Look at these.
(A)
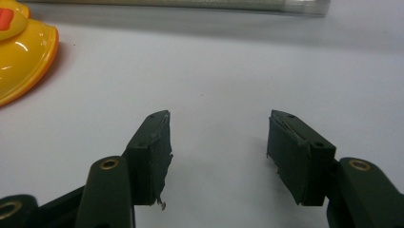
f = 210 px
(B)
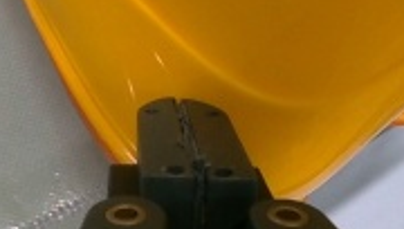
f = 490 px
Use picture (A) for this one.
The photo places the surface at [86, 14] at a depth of 252 millimetres.
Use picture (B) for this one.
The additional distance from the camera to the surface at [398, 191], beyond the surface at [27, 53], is 82 millimetres.
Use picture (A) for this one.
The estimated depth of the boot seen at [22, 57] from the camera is 173 millimetres.
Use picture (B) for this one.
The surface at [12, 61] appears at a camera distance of 330 millimetres.
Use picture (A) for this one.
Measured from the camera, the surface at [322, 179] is 68 millimetres away.
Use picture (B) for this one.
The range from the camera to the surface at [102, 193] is 317 millimetres.
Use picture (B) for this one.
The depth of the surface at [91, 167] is 322 millimetres.
